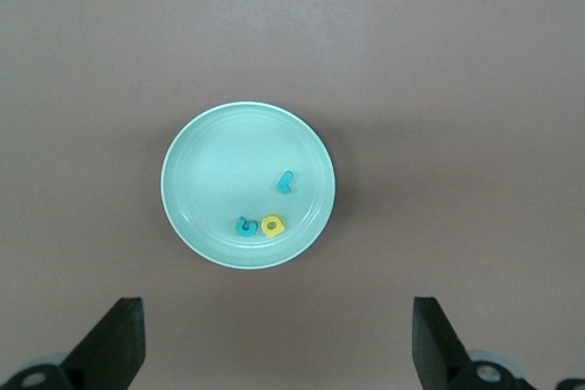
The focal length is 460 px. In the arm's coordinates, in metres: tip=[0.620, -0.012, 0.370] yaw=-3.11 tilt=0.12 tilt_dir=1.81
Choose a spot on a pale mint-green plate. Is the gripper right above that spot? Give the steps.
Pale mint-green plate: pixel (227, 162)
Going straight down, the gripper lands at: (291, 125)
Gap right in the picture ≈ -0.075 m
Gap up in the picture ≈ -0.043 m
Picture right, in the arm's axes = (cos(yaw), sin(yaw)) = (cos(-3.11), sin(-3.11)) = (-1.000, -0.032)
Picture up, in the arm's axes = (-sin(yaw), cos(yaw)) = (0.032, -1.000)
Move = gap right × picture right + gap up × picture up = -0.075 × (-1.000, -0.032) + (-0.043) × (0.032, -1.000) = (0.074, 0.045) m
Target = tip + move = (0.620, -0.012) + (0.074, 0.045) = (0.694, 0.033) m
Distance to move = √(0.074² + 0.045²) = 0.087 m
Lined up (within 0.02 m)? 0.087 ≥ 0.02, so no
